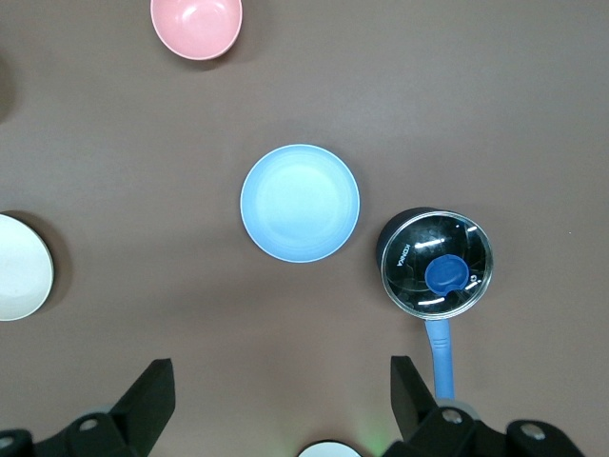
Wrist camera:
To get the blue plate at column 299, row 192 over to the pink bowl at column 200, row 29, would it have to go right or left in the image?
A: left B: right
A

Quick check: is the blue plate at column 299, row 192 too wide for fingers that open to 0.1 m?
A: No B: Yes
B

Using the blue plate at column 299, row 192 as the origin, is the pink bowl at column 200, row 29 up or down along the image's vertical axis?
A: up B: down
A

